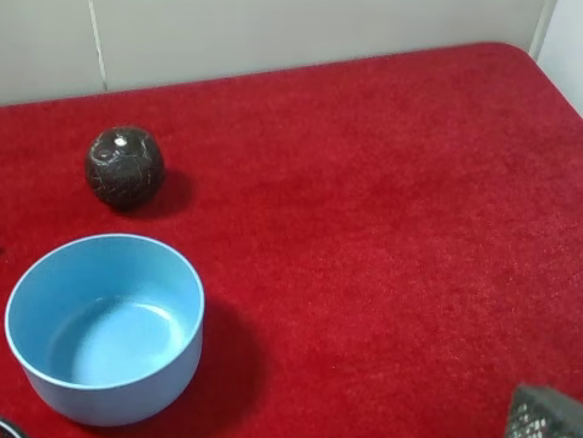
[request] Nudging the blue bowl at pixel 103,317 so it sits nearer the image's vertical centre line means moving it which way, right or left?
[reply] right
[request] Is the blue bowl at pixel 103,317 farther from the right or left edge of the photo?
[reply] right
